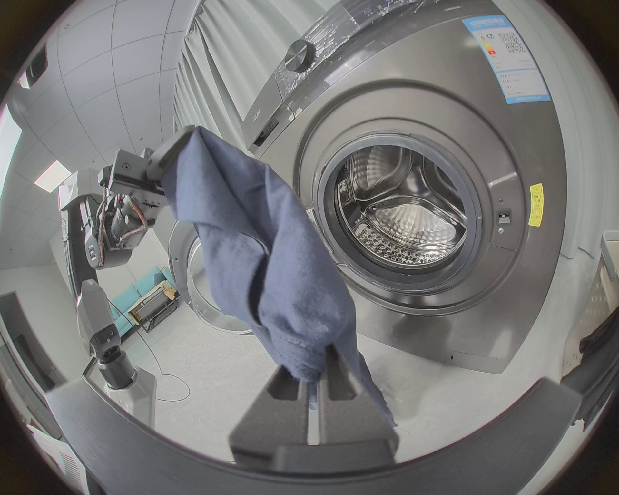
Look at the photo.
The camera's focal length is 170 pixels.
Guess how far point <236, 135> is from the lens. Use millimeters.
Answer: Depth: 1153 mm.
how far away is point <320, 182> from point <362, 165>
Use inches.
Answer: Roughly 12.5 in.
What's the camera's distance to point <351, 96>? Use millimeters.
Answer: Approximately 197 mm.
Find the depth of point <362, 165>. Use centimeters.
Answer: That's 56.0 cm.
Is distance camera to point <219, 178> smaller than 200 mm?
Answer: yes
